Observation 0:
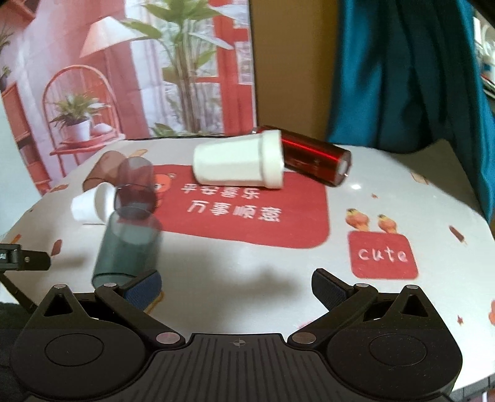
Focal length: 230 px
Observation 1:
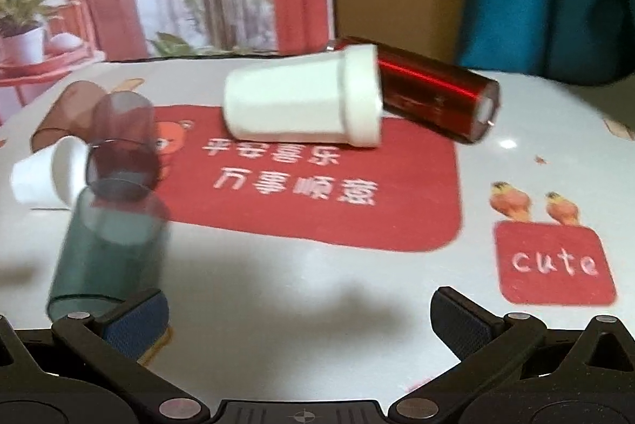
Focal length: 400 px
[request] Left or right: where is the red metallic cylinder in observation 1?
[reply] right
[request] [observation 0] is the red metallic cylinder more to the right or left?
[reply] right
